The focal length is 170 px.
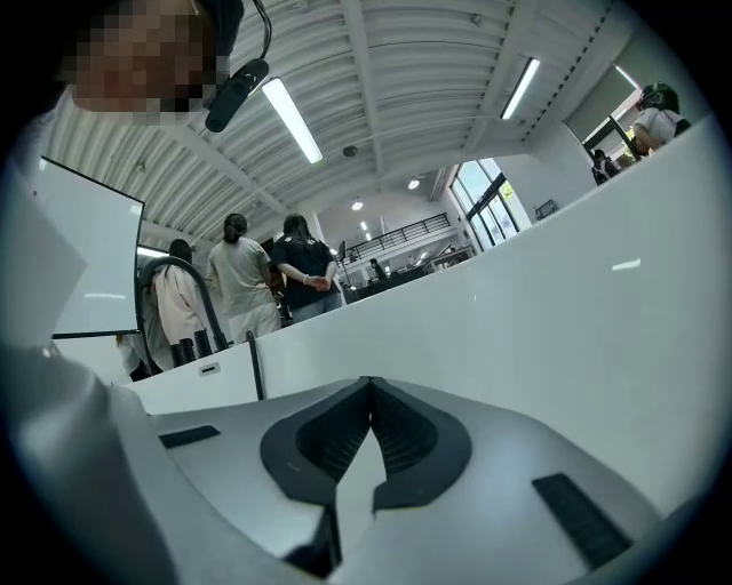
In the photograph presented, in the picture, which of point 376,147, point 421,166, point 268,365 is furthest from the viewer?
point 421,166

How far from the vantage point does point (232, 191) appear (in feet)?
6.406

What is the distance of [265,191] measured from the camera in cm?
222.9

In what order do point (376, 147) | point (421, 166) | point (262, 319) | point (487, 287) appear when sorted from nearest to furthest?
point (487, 287) < point (262, 319) < point (376, 147) < point (421, 166)

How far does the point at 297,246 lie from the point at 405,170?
8.731 ft

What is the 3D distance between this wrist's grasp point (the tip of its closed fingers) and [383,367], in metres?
0.216

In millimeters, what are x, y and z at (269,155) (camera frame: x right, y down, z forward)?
(-1320, -1815, 1719)

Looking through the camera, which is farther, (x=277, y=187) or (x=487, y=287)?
(x=277, y=187)

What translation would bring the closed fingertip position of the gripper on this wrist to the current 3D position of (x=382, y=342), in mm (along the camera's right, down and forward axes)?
(31, 38, 206)

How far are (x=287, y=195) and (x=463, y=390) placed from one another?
3.404 metres

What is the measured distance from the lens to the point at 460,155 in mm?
2560

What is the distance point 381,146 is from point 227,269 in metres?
2.698

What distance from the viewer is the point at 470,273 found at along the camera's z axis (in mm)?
295

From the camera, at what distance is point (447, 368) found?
11.21 inches

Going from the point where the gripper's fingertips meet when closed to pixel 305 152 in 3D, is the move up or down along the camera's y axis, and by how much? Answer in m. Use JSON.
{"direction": "up", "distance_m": 1.724}

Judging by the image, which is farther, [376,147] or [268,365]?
[376,147]

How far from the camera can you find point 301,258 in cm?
114.8

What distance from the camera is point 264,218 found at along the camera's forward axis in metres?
2.859

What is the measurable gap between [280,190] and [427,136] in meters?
2.584

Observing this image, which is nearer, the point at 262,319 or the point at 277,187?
the point at 262,319

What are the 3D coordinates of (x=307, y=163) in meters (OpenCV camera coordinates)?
(-0.911, -1.892, 2.083)

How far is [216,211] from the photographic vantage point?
83.20 inches

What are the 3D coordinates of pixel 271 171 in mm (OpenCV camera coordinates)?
(-1412, -1755, 1981)

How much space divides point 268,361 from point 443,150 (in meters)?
3.956

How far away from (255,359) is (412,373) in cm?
33.3

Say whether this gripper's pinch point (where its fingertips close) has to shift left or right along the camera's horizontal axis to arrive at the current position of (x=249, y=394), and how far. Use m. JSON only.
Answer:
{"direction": "left", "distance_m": 0.271}

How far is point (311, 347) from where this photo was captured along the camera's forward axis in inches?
12.84
